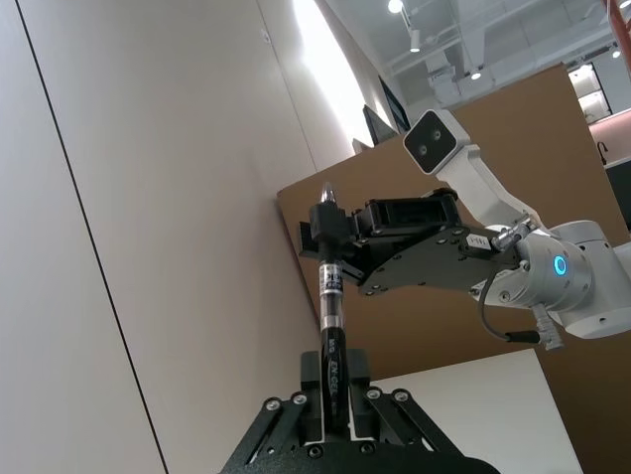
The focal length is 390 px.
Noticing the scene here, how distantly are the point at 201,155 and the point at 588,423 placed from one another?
999 mm

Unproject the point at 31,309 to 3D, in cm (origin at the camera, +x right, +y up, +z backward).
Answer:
(-33.8, -8.6, -46.2)

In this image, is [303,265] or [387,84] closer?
[303,265]

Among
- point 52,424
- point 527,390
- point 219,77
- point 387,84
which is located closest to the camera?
point 52,424

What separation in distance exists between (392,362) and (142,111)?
0.786 m

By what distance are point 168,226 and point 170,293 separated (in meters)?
0.125

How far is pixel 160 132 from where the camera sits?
0.760 metres

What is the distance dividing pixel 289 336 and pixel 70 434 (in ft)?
1.751

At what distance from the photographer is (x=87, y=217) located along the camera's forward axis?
56.7cm

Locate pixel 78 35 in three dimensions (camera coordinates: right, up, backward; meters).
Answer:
(-0.403, 0.343, -0.655)

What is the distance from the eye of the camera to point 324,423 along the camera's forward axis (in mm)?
163

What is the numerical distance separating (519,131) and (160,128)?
2.434 feet

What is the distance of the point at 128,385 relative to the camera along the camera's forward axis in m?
0.542

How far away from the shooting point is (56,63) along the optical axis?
59.8cm

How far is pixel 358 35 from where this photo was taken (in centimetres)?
341.7

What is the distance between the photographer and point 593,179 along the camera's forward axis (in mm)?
771

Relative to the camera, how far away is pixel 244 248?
89.1 centimetres

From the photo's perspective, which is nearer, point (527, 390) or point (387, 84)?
point (527, 390)

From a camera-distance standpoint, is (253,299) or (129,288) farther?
(253,299)

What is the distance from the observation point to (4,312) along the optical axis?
43.8 centimetres

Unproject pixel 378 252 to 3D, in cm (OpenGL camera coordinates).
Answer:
(3.8, -0.9, -23.6)

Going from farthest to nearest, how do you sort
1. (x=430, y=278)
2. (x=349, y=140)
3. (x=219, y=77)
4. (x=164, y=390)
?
(x=349, y=140) → (x=219, y=77) → (x=164, y=390) → (x=430, y=278)

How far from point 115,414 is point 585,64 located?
16.694ft
